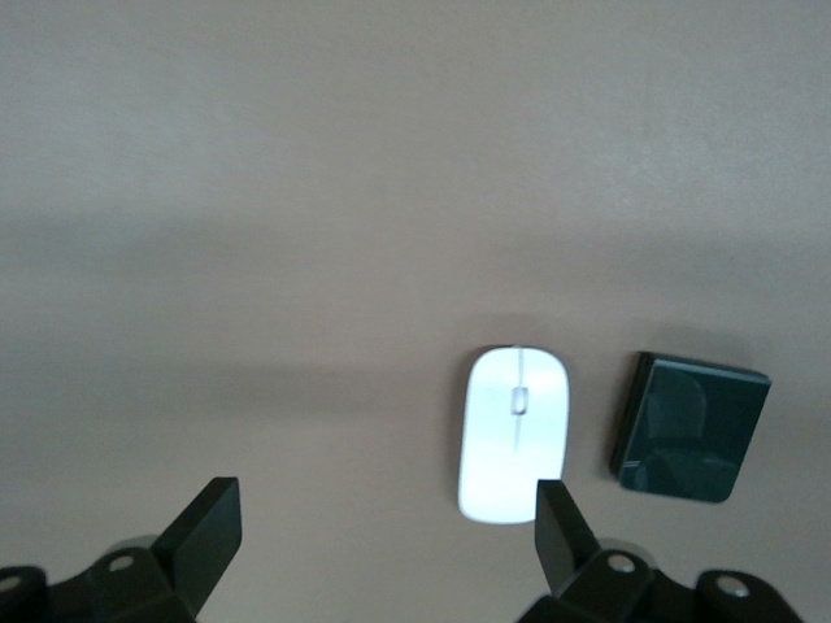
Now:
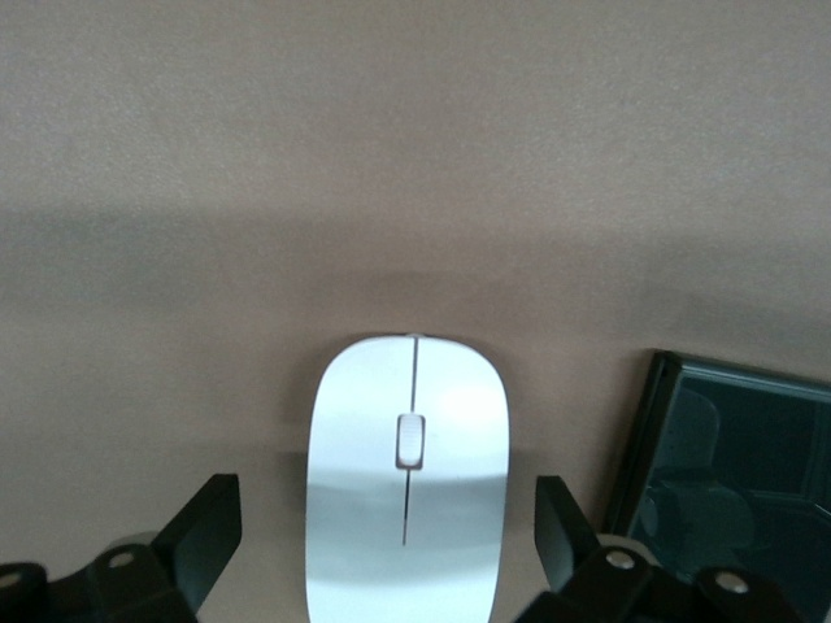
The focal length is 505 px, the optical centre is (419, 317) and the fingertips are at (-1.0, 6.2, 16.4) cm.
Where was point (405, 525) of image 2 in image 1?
[516, 443]
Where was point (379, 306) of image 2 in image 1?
[497, 331]
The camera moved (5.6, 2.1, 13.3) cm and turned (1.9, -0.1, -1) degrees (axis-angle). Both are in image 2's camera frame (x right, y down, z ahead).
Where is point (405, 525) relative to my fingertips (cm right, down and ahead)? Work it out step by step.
Same point in image 1: (516, 443)
Lens distortion: small
Corrected for the turn = (516, 443) rotated by (-1.9, 0.1, 1) degrees = (515, 463)
Disparity in x = 515 - 405 = 110 px
Pixels from centre = 515 - 419 = 96 px
Depth = (focal length * move right - pixels from centre * move ahead) / disparity = (505 * 5.6 - 96 * 13.3) / 110 = (2828 - 1276.8) / 110 = 1551.2 / 110 = 14.1 cm
Right of the camera = (x - centre x) * depth / focal length = (405 - 419) * 14.1 / 505 = -0.4 cm
Down from the camera = (y - centre y) * depth / focal length = (525 - 317) * 14.1 / 505 = 5.8 cm
From the fingertips = (right, down, depth) - fingertips = (-0.4, 5.8, 14.1) - (-1.0, 6.2, 16.4) = (0.6, -0.4, -2.3) cm
Between the fingers? yes
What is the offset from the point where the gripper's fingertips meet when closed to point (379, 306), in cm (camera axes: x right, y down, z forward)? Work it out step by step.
Same point in image 1: (497, 331)
Lens distortion: small
Corrected for the turn = (497, 331) rotated by (-1.9, 0.1, 1) degrees = (498, 349)
Disparity in x = 498 - 379 = 119 px
Pixels from centre = 498 - 419 = 79 px
Depth = (focal length * move right - pixels from centre * move ahead) / disparity = (505 * 5.6 - 79 * 13.3) / 119 = (2828 - 1050.7) / 119 = 1777.3 / 119 = 14.9 cm
Right of the camera = (x - centre x) * depth / focal length = (379 - 419) * 14.9 / 505 = -1.2 cm
Down from the camera = (y - centre y) * depth / focal length = (306 - 317) * 14.9 / 505 = -0.3 cm
From the fingertips = (right, down, depth) - fingertips = (-1.2, -0.3, 14.9) - (-1.0, 6.2, 16.4) = (-0.2, -6.5, -1.5) cm
Between the fingers? no
